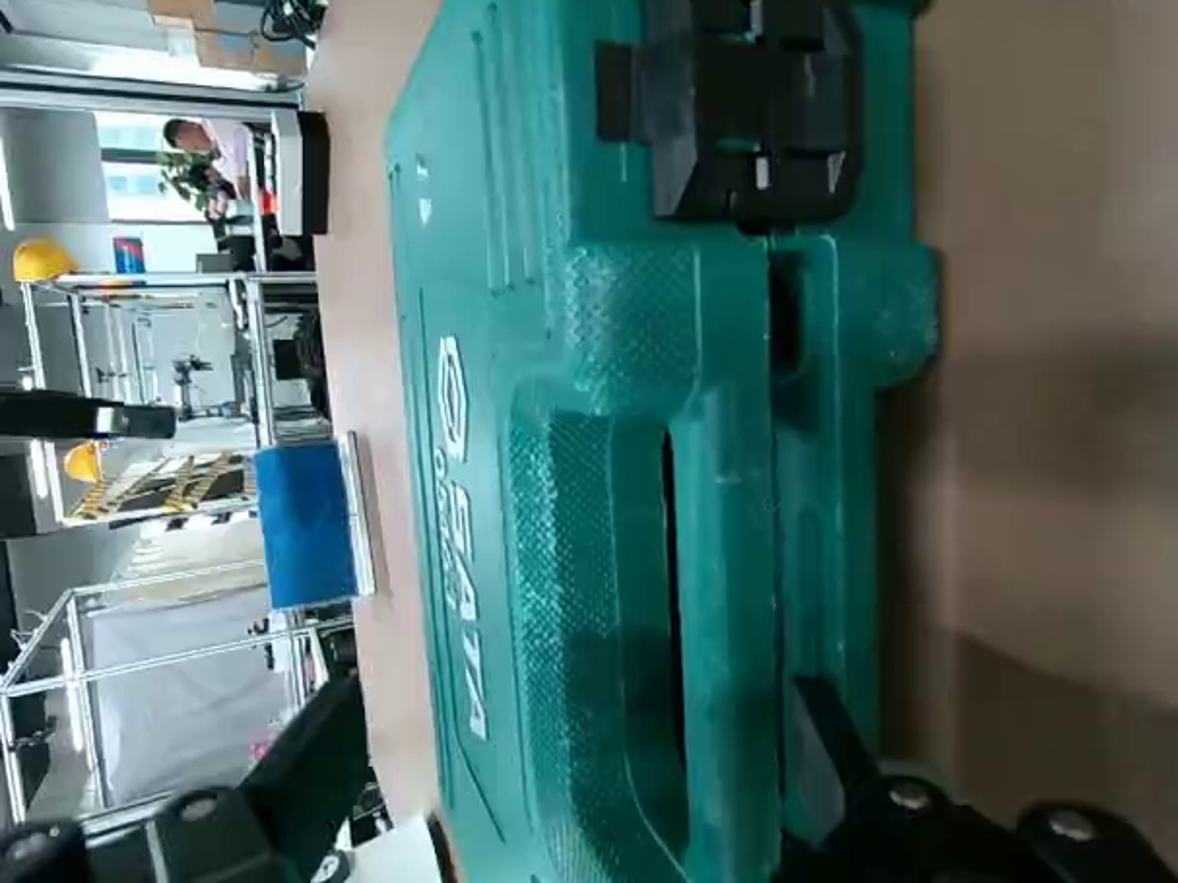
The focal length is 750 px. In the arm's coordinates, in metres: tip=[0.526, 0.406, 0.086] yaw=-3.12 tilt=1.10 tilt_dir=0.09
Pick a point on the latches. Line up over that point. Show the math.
Latches: at (750, 84)
Spot straight below the gripper: (890, 600)
Error right in the picture ~ 0.012 m, after correcting for the viewing angle (in raw pixels, the point is left of the landing spot)
Error up in the picture ~ 0.119 m
Picture right, in the arm's axes = (cos(yaw), sin(yaw)) = (cos(-3.12), sin(-3.12)) = (-1.000, -0.022)
Picture up, in the arm's axes = (-sin(yaw), cos(yaw)) = (0.022, -1.000)
Move = error right * picture right + error up * picture up = 0.012 * (-1.000, -0.022) + 0.119 * (0.022, -1.000) = (-0.009, -0.119) m
Target = tip + move = (0.526, 0.406) + (-0.009, -0.119) = (0.517, 0.287) m
Length of the move = sqrt((-0.009)**2 + (-0.119)**2) = 0.119 m
Lined up to begin with (within 0.02 m)? 0.119 >= 0.02, so no
